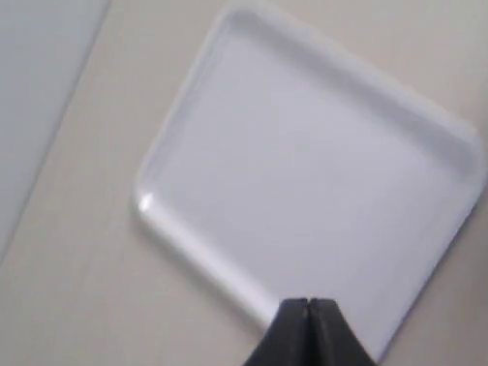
[request] Would the tray at (310,170) remain out ahead of the end effector after it moves 40 centimeters forward? Yes or no?
[reply] no
